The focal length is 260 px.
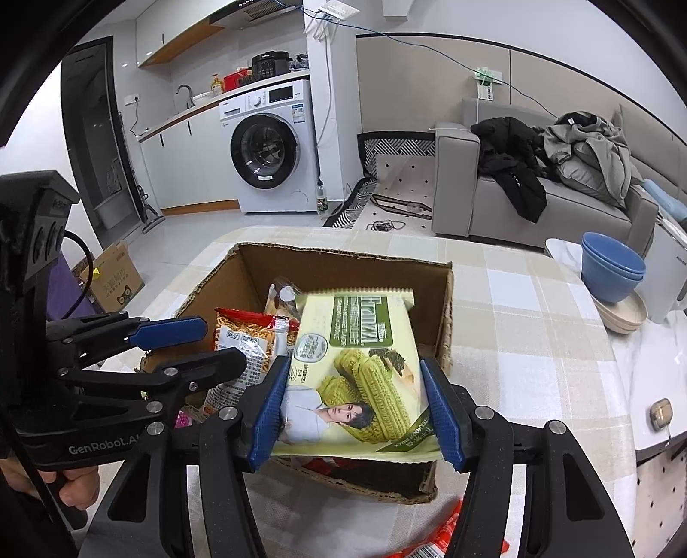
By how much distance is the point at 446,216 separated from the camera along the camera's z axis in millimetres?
1271

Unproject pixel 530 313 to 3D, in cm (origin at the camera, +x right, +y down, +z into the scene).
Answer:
(23.6, 2.2, 30.0)

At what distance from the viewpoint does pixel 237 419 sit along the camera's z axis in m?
0.066

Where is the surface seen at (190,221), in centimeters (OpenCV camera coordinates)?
(-147.7, -67.9, 194.5)

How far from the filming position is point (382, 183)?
6.210ft

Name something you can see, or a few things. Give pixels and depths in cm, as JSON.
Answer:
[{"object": "green matcha cookie pack", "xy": [357, 365], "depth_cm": 10.2}]

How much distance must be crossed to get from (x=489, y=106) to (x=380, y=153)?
88.8 cm

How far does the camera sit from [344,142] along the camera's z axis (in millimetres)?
1446

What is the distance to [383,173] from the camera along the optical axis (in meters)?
1.840

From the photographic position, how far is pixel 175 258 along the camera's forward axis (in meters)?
1.511

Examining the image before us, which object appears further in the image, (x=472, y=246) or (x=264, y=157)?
(x=264, y=157)

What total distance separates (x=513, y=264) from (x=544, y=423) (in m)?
0.272

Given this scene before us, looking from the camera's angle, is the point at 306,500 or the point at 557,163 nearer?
the point at 306,500

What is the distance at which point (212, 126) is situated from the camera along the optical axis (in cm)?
139.4

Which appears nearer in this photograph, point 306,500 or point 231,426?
point 231,426

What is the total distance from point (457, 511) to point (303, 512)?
0.125m

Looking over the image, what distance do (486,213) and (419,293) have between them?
1.189m

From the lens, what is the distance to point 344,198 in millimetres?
1641
